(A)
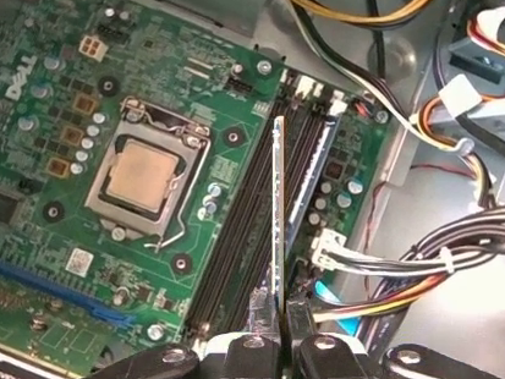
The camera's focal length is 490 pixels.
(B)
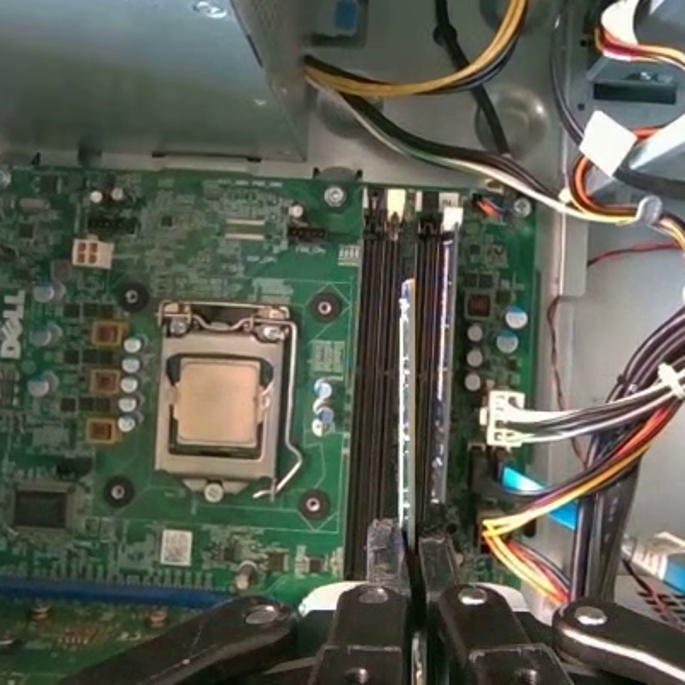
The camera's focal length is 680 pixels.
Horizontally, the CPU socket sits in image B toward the left.
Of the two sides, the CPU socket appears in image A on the left.
